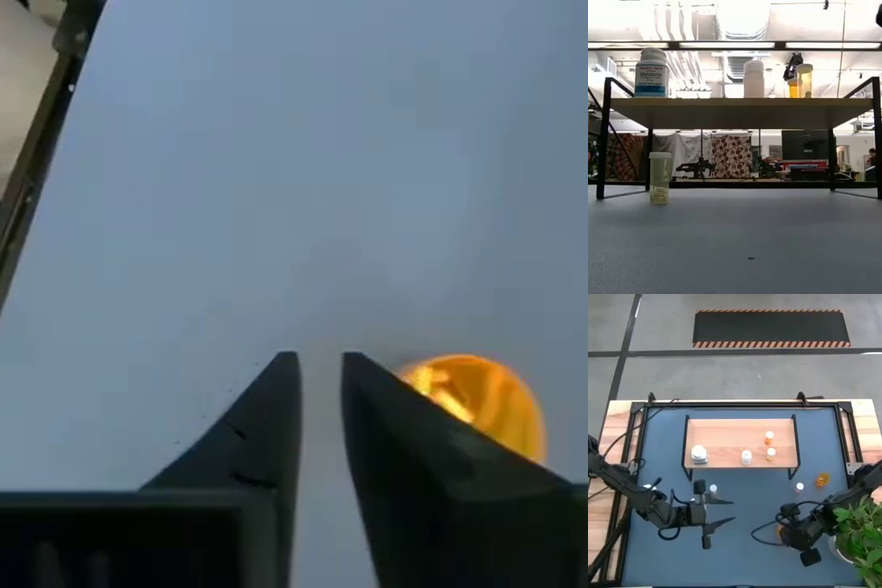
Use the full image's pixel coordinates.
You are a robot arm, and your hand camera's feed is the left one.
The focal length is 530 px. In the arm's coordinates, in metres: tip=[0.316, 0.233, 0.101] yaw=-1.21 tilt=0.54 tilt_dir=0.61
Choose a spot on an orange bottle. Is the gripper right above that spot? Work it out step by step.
Orange bottle: pixel (477, 402)
Where the gripper would land: (345, 378)
Error right in the image ~ 0.049 m
Error up in the image ~ -0.009 m
Image right, in the arm's axes = (cos(yaw), sin(yaw)) = (cos(-1.21), sin(-1.21)) = (0.353, -0.936)
Image up, in the arm's axes = (-sin(yaw), cos(yaw)) = (0.936, 0.353)
Move = error right * image right + error up * image up = 0.049 * (0.353, -0.936) + (-0.009) * (0.936, 0.353) = (0.009, -0.049) m
Goal = tip + move = (0.316, 0.233) + (0.009, -0.049) = (0.325, 0.184) m
Distance to move = sqrt(0.009**2 + (-0.049)**2) = 0.050 m
Lined up (within 0.02 m)? 0.050 >= 0.02, so no
